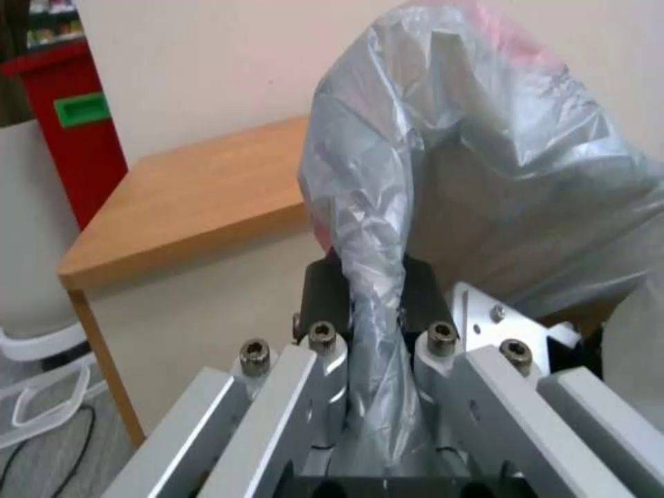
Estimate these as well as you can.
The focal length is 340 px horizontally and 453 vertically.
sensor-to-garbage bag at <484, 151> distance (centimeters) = 12
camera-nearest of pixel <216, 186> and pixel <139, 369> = pixel <139, 369>
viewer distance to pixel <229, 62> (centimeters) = 58
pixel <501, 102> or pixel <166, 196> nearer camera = pixel <501, 102>
